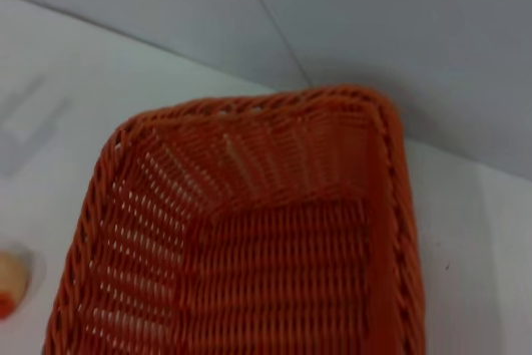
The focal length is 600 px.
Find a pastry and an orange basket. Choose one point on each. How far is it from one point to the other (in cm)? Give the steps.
Pastry: at (11, 281), depth ~ 45.2 cm
Orange basket: at (261, 234), depth ~ 41.7 cm
Offset across the image ~ 19.2 cm
Depth offset = 45.2 - 41.7 = 3.5 cm
Straight-line distance = sqrt(offset across the image**2 + depth offset**2) = sqrt(19.2**2 + 3.5**2) = 19.5 cm
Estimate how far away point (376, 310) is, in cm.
33.7
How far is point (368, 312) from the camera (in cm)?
35.9
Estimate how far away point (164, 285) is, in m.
0.408
